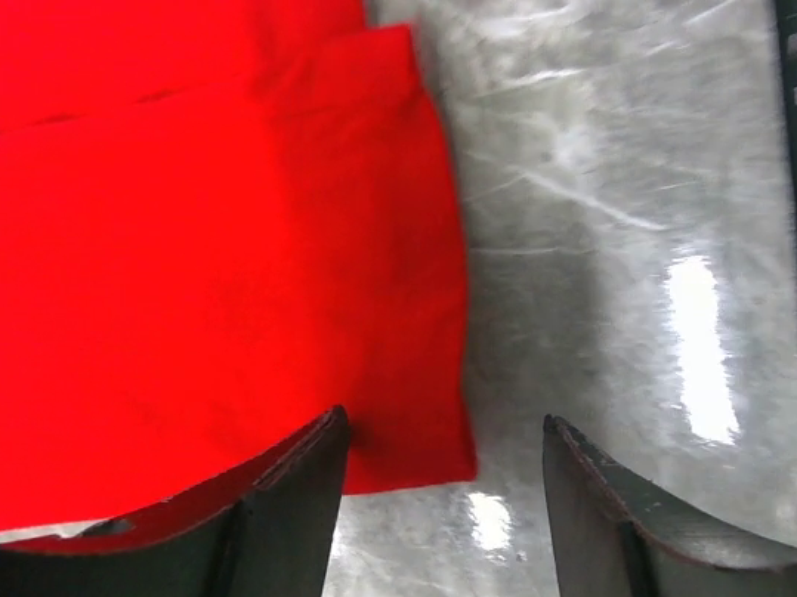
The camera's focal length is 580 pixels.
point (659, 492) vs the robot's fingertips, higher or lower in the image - lower
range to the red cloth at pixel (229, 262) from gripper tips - 7.3 centimeters
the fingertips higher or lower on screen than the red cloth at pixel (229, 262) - lower
